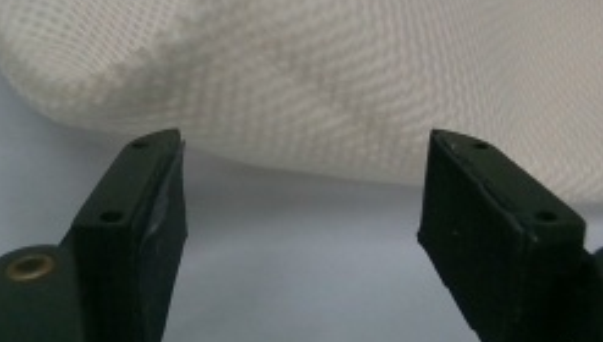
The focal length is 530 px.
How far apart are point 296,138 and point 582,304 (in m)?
0.084

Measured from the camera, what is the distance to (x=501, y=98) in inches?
7.51

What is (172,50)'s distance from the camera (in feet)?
0.389

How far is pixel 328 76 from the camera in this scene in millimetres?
139

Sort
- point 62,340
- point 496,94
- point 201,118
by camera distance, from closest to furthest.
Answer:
point 62,340, point 201,118, point 496,94

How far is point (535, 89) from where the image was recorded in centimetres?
20.7

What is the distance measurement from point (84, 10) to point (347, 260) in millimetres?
118

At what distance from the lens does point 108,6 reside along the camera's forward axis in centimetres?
17.2

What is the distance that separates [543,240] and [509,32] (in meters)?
0.157

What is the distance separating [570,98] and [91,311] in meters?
0.200

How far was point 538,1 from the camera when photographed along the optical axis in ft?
0.767

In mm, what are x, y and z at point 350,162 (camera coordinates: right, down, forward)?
(14, -3, 156)

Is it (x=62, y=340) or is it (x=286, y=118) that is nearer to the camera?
(x=62, y=340)

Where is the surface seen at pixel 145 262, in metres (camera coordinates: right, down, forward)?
(-0.023, 0.013, 0.075)

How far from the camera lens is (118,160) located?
0.289ft

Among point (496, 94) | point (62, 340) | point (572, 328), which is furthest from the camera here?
point (496, 94)

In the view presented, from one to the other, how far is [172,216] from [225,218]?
7.3 centimetres

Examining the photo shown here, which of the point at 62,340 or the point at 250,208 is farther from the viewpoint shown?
the point at 250,208

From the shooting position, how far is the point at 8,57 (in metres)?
0.151

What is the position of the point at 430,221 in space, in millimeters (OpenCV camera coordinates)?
(23, 9, 101)

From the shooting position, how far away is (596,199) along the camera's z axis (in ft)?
0.651
